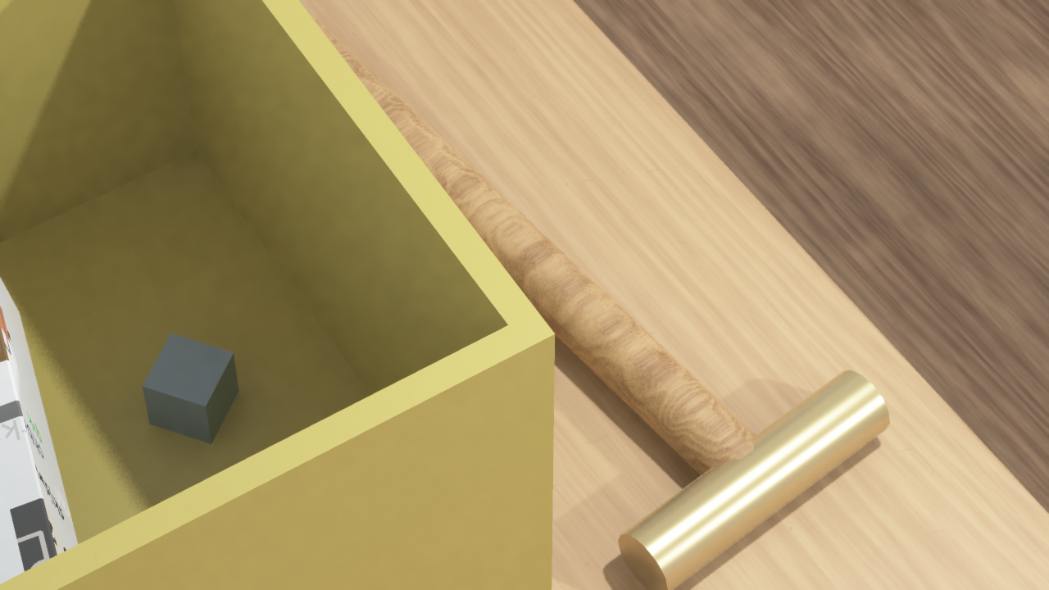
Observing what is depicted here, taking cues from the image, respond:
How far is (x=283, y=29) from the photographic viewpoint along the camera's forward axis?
3.342 ft

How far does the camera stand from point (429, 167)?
1.167m

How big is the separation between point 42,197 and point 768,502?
0.309 meters

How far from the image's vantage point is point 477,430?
961mm

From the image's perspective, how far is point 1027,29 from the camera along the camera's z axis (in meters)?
2.240

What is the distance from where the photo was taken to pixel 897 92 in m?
2.205

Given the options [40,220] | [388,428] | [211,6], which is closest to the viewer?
[388,428]

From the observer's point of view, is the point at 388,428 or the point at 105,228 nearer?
the point at 388,428

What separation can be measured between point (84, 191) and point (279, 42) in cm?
18.0

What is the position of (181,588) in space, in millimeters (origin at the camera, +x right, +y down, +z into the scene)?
(-106, 91, 930)

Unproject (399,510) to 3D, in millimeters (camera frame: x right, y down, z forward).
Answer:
(-40, 69, 970)

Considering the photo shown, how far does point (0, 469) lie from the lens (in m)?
0.989

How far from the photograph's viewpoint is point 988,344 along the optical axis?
6.803 ft

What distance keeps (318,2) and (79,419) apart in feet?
0.735

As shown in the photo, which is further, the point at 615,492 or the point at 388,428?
the point at 615,492

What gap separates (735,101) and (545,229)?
1037 millimetres

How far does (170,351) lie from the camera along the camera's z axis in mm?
1112

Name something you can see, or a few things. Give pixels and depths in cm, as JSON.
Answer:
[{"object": "cube", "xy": [191, 388], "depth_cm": 110.2}]
